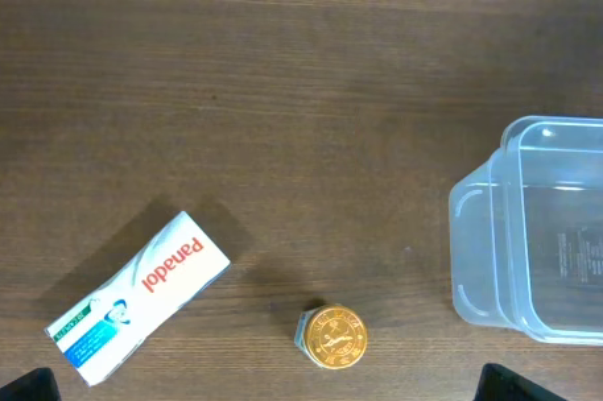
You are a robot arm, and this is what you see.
Which direction, right or left, would a robot push the small jar @ 330,338 to get it to the white Panadol box @ 107,323?
left
In terms of the image's left and right, which way does the container @ 570,210 go to reach the small jar @ 330,338?
left
Check this for me: is the white Panadol box @ 107,323 narrower than 0.07 metres? Return a boolean.
True
quick one: in the image, would the white Panadol box @ 107,323 go down or up to get to the container @ 570,210?
up
